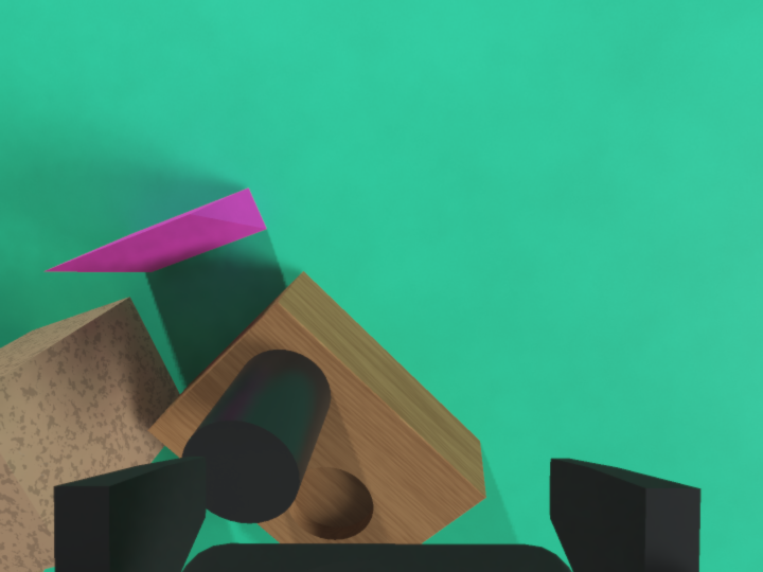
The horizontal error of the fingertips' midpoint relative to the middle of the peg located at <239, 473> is 2.1 inches.
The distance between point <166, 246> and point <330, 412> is 4.0 inches.
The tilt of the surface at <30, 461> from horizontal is 90°.
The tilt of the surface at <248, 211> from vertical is 0°.
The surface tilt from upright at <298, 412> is 0°.
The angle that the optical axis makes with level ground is 71°.
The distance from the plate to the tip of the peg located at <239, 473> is 2.3 inches.
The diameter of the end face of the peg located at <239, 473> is 1.7 inches.
